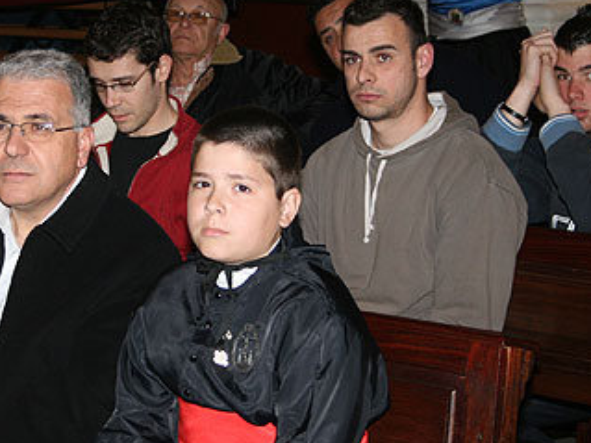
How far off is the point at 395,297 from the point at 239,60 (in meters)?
2.11

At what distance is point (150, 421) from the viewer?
304 cm

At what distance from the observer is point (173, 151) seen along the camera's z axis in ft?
14.3

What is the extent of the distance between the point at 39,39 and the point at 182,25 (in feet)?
14.3

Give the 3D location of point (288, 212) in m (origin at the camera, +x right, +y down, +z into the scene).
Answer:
(-0.02, -0.02, 3.03)

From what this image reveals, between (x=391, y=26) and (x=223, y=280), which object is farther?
(x=391, y=26)

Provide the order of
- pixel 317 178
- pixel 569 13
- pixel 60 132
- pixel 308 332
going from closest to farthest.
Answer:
pixel 308 332 → pixel 60 132 → pixel 317 178 → pixel 569 13

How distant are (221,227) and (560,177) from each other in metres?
1.50

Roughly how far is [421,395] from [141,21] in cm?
183

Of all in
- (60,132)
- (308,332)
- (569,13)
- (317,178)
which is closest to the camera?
(308,332)

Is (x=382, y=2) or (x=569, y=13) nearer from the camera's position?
(x=382, y=2)

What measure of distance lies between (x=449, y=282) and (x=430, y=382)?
0.60 meters

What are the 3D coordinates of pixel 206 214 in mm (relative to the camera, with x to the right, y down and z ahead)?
(-183, -15, 2986)

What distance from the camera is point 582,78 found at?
4347mm

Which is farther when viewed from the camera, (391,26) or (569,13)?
(569,13)

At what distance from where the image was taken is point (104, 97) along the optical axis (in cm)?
452

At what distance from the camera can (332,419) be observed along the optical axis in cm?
282

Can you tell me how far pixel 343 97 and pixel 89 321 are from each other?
2.22 metres

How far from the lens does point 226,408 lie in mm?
2929

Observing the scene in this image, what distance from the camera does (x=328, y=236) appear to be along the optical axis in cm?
401

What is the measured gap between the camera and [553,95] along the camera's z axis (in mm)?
4322

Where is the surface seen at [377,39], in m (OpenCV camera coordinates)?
(0.22, -0.48, 3.87)

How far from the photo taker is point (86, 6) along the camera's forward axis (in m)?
9.47
